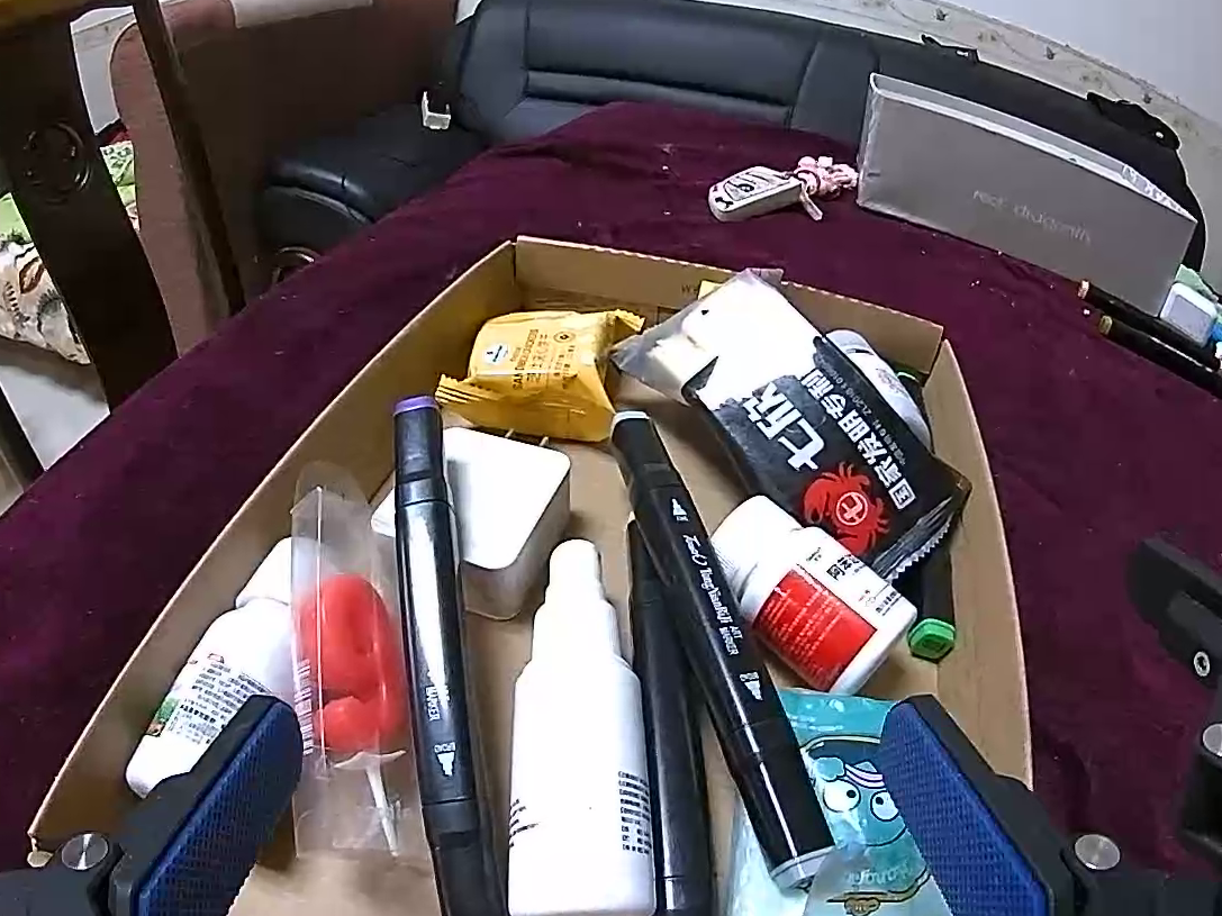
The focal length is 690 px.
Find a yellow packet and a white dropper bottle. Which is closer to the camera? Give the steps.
Yellow packet: at (540, 368), depth ≈ 23.1 cm
White dropper bottle: at (578, 819), depth ≈ 12.5 cm
Depths: 12.5 < 23.1
Closer to the camera: white dropper bottle
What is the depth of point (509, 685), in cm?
17.7
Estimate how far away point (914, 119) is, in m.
0.41
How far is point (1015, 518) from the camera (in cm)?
24.1
